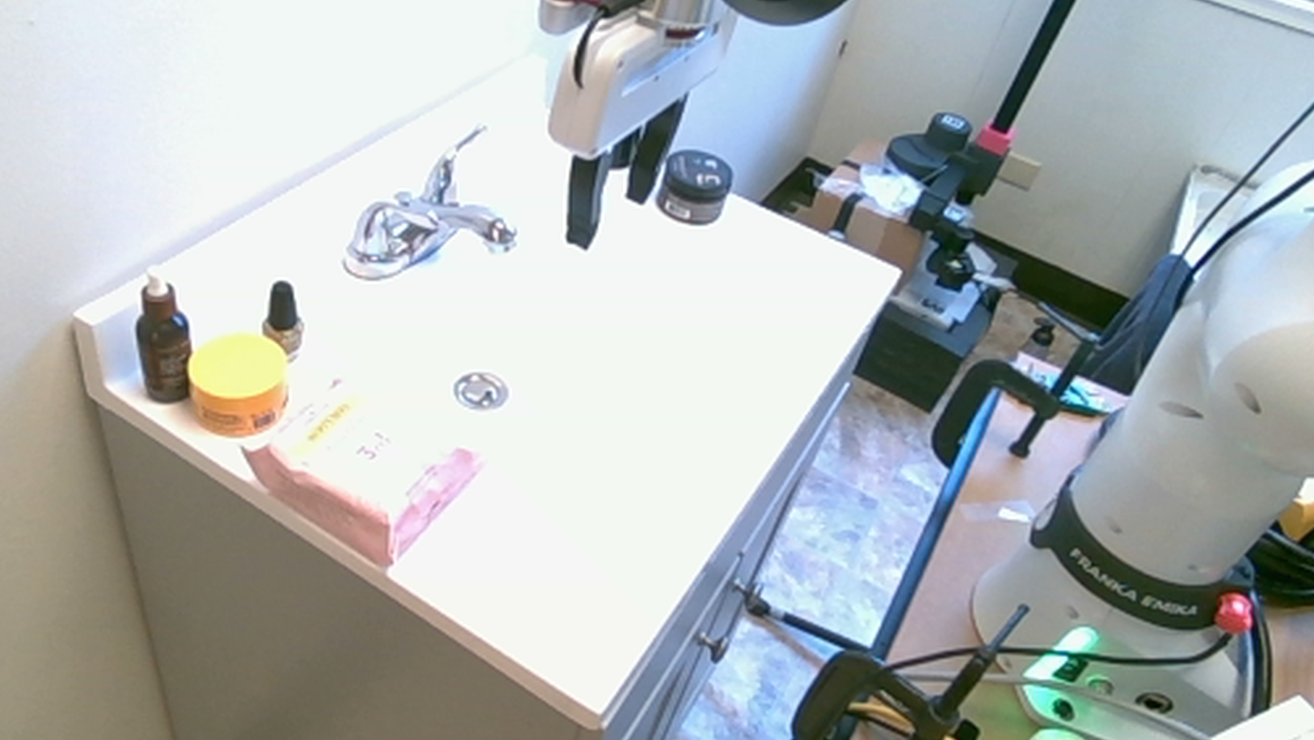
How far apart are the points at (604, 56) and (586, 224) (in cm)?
15.1
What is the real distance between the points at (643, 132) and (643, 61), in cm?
12.8
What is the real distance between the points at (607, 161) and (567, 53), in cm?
9.4
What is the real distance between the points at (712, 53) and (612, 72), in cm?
16.1
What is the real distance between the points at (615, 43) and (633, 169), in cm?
19.5
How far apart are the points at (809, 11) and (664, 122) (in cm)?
25.0
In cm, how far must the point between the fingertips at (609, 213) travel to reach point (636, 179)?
4.2
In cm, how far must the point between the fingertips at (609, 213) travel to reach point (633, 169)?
4.5
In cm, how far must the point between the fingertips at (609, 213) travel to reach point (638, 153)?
5.3
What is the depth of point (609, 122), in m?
0.662
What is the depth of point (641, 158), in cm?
80.7
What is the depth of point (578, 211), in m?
0.748
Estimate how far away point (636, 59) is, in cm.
64.9
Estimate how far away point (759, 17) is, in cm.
55.2
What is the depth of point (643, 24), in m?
0.649
